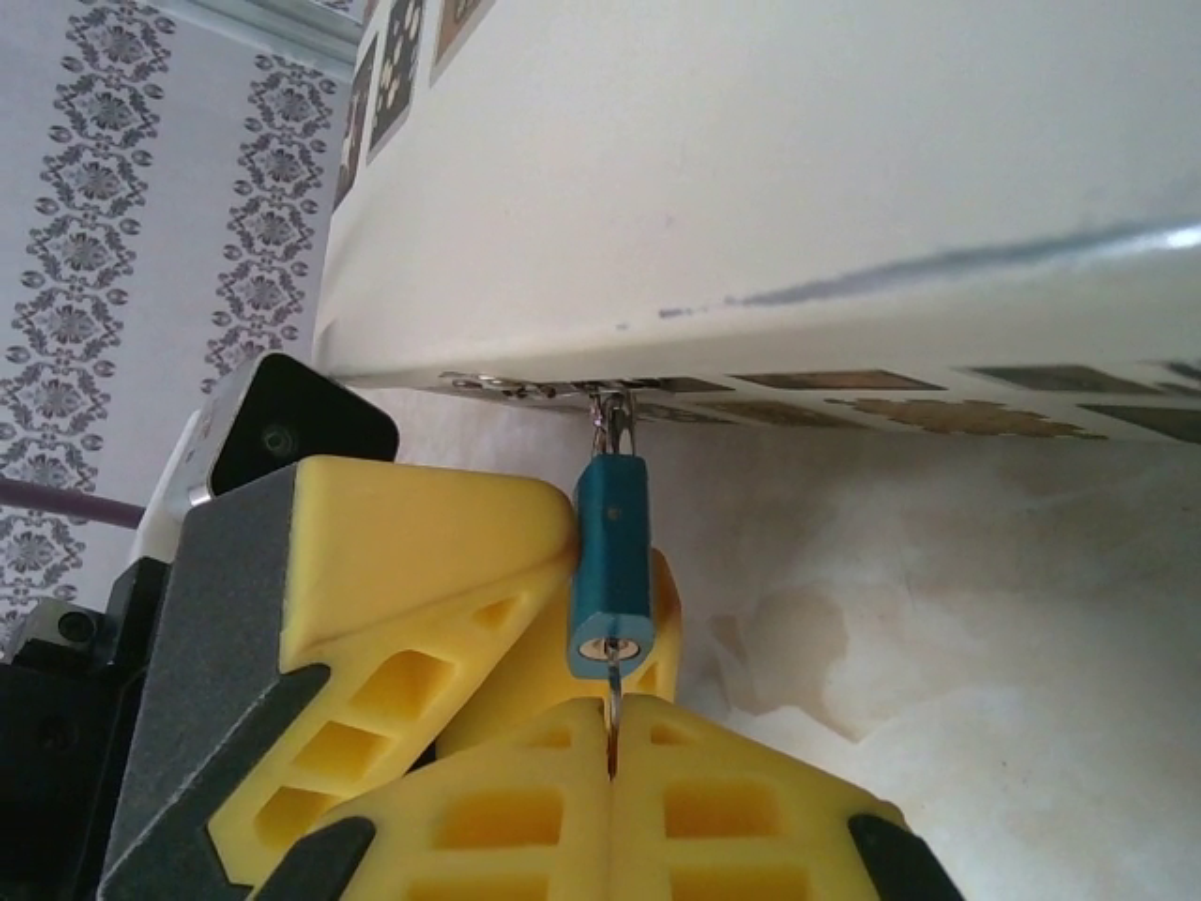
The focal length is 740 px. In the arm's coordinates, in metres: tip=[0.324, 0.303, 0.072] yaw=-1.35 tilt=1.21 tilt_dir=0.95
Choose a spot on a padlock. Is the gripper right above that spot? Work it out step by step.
Padlock: at (610, 554)
Where the gripper would land: (922, 726)
Offset right in the image ≈ 0.005 m (as if seen from straight overhead; perspective puts the point's pixel left of the landing spot)
Offset up in the image ≈ 0.022 m
Image right, in the arm's axes = (cos(yaw), sin(yaw)) = (cos(-1.35), sin(-1.35)) = (0.219, -0.976)
Image up, in the arm's axes = (-sin(yaw), cos(yaw)) = (0.976, 0.219)
Move = offset right * image right + offset up * image up = 0.005 * (0.219, -0.976) + 0.022 * (0.976, 0.219) = (0.023, 0.000) m
Target = tip + move = (0.324, 0.303) + (0.023, 0.000) = (0.347, 0.303) m
Length of the move = sqrt(0.023^2 + 0.000^2) = 0.023 m
Lined up (within 0.02 m)? 0.023 >= 0.02, so no
